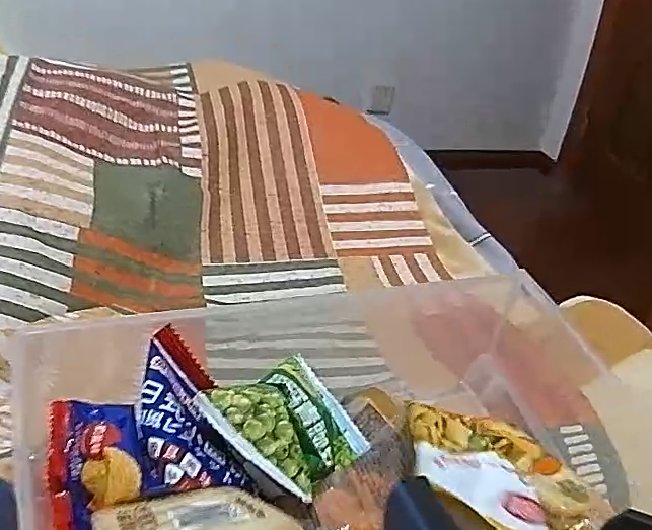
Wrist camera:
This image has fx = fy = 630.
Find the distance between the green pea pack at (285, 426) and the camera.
22.8 centimetres
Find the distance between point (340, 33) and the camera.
164.3 centimetres
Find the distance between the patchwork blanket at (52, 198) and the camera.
46.7 centimetres
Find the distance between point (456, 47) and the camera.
186.3 centimetres
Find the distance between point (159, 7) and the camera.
136.2 centimetres
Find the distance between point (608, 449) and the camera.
31.0 centimetres
